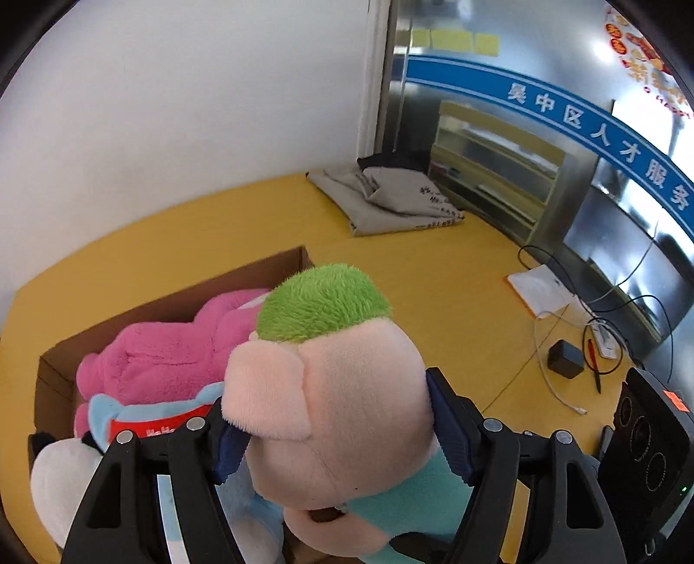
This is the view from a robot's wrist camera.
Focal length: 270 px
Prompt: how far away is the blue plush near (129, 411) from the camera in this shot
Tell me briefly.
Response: Roughly 14.0 centimetres from the viewpoint.

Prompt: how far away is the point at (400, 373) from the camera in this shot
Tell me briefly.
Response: Roughly 9.7 centimetres from the viewpoint.

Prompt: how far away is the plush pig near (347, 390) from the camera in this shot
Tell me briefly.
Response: Roughly 9.1 centimetres from the viewpoint.

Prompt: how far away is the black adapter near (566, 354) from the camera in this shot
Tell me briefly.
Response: Roughly 31.9 centimetres from the viewpoint.

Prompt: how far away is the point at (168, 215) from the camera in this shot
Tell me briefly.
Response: Roughly 57.7 centimetres from the viewpoint.

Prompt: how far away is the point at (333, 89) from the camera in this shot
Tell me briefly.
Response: Roughly 62.2 centimetres from the viewpoint.

